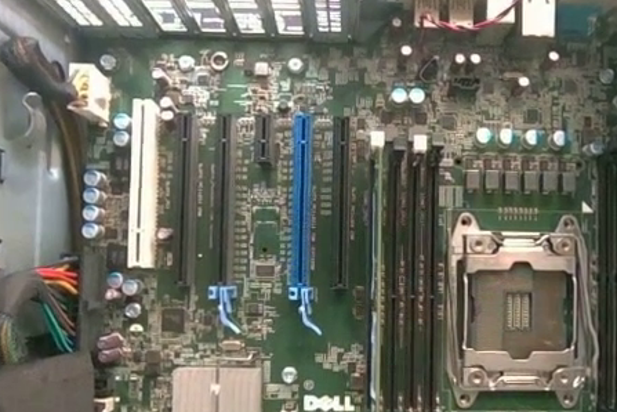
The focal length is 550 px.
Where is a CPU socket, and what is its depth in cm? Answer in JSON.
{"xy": [515, 296], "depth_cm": 29.3}
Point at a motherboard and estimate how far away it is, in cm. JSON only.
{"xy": [355, 241], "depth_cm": 29.4}
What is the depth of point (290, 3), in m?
0.258
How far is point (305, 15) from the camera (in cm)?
26.8
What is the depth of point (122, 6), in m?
0.261
